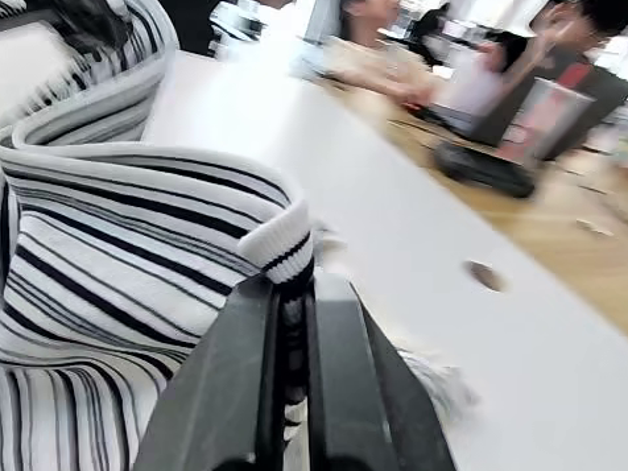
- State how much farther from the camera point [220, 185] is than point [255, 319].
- 1 inch.
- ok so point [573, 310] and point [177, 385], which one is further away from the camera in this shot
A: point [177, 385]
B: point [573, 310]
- B
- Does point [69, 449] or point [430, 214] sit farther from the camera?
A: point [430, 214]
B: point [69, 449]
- A
